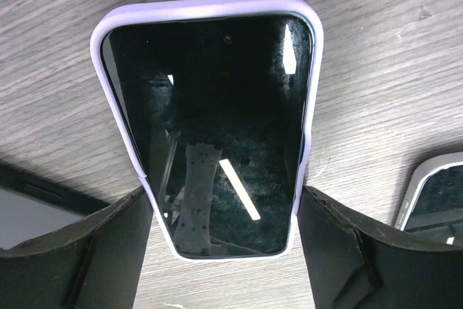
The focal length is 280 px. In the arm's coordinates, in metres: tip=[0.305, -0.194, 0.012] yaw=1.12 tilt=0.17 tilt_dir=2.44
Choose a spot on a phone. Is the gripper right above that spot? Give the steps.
Phone: at (206, 64)
Spot straight below the gripper: (228, 189)
Offset right in the picture: about -0.007 m
Offset up in the picture: about 0.072 m
Picture right, in the arm's axes = (cos(yaw), sin(yaw)) = (cos(1.12), sin(1.12)) = (0.436, 0.900)
Picture up, in the arm's axes = (-sin(yaw), cos(yaw)) = (-0.900, 0.436)
Move = offset right * picture right + offset up * picture up = -0.007 * (0.436, 0.900) + 0.072 * (-0.900, 0.436) = (-0.068, 0.025) m
Goal = tip + move = (0.305, -0.194) + (-0.068, 0.025) = (0.237, -0.169) m
Length of the move = sqrt((-0.068)^2 + 0.025^2) = 0.072 m
Lined up (within 0.02 m)? 0.072 >= 0.02, so no
